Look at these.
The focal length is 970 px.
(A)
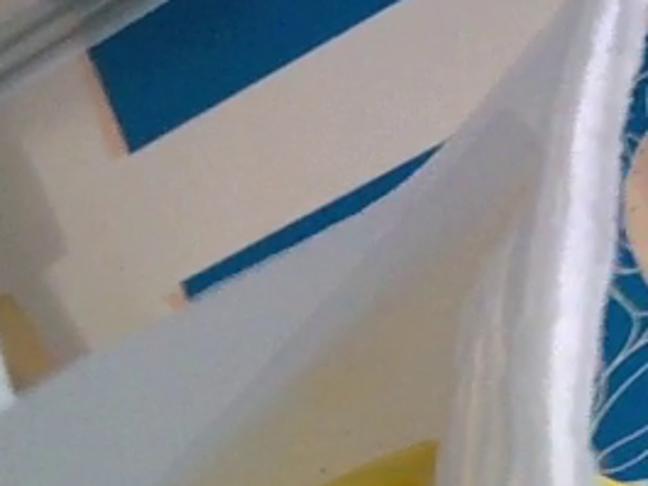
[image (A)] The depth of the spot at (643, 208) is 63.5cm.
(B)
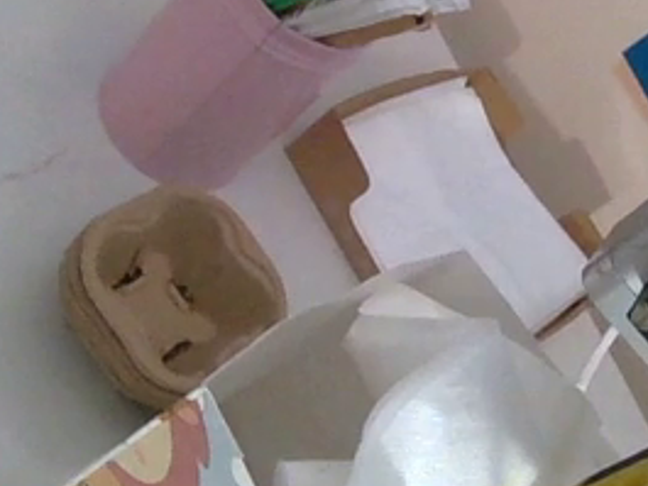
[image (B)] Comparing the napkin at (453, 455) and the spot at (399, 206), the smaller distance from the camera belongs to the napkin at (453, 455).
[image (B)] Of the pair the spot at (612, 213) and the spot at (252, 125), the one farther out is the spot at (612, 213).
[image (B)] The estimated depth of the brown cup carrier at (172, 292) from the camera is 54.7cm.
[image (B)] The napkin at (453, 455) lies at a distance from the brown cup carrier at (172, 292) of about 32.8cm.
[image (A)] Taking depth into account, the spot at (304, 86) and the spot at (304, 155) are 5.2cm apart.
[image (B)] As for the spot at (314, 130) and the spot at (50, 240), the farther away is the spot at (314, 130).
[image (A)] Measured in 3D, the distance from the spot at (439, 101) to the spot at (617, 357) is 21.9cm.
